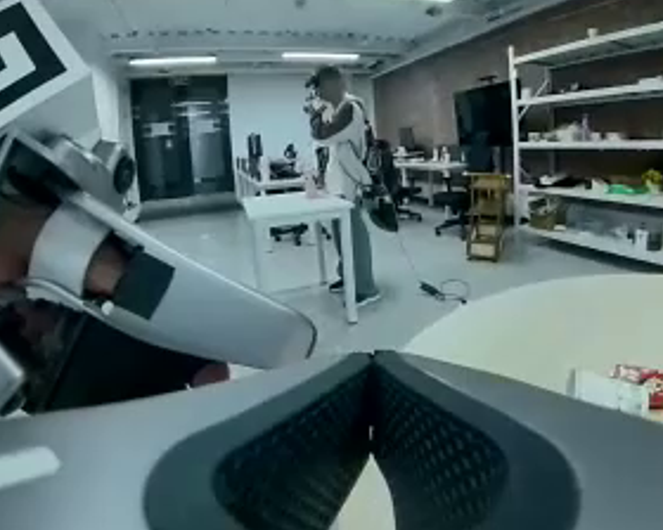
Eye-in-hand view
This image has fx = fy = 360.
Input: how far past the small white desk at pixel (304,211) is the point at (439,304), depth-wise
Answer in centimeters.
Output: 38 centimeters
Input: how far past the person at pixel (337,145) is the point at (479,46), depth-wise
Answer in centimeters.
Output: 174 centimeters
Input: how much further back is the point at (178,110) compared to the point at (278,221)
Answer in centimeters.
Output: 290 centimeters
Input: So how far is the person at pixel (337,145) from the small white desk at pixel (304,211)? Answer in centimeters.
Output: 51 centimeters
